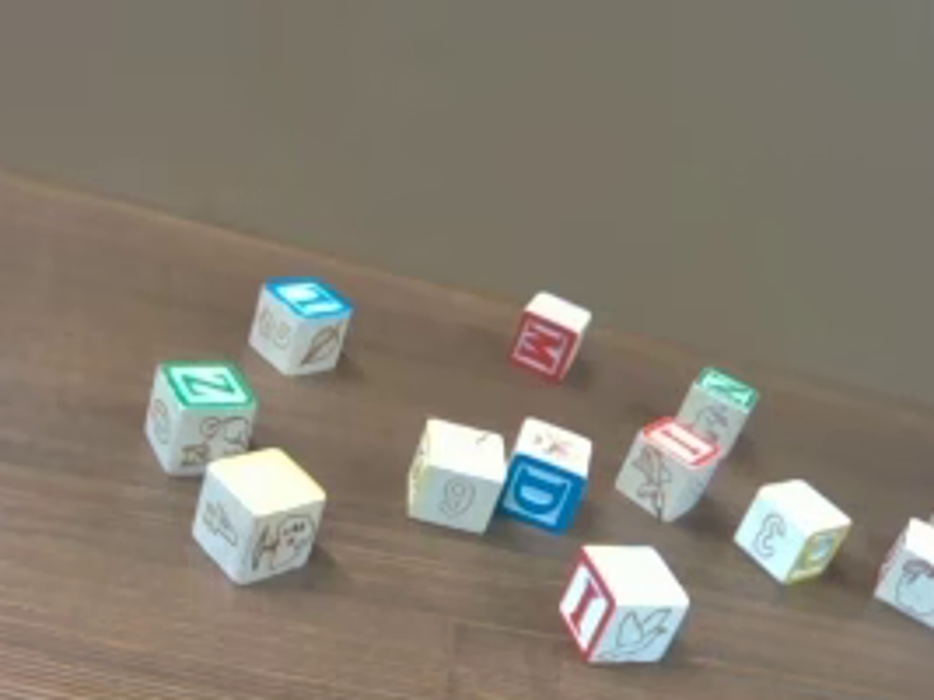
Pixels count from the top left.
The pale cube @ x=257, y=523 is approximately 39 mm in width.
